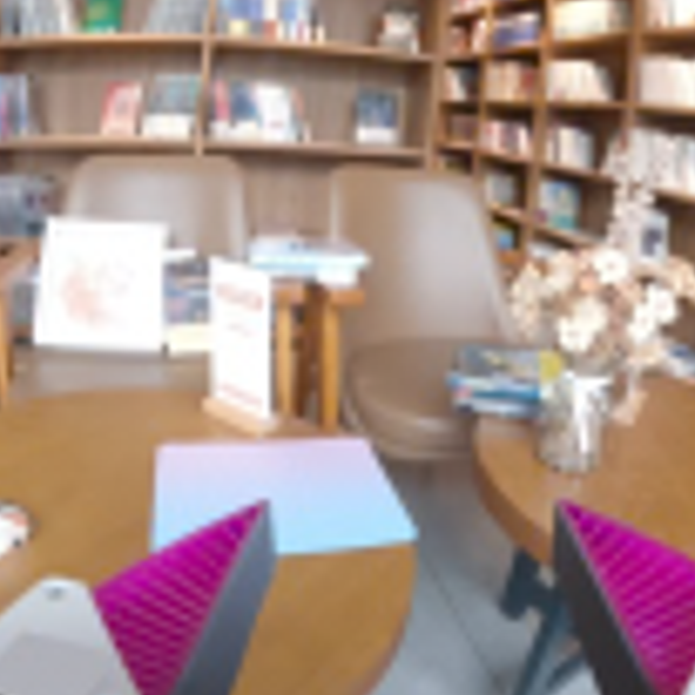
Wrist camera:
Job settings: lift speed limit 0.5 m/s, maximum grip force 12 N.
**Give me the depth of the surface at (583, 280). (in cm) Just the number.**
59.0

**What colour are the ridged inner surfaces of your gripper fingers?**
They are bright magenta.

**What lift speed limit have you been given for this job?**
My lift speed limit is 0.5 m/s.

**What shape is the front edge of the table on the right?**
The edge of that table is curved.

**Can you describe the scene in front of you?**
I'm looking at a room with wooden tables, brownish-grey chairs and tall shelves full of books along the walls. A pale pink-to-blue sheet and a small upright sign are on the nearer table, and a vase of pale flowers stands on the table to the right. The ends of my gripper show at the bottom of the view.

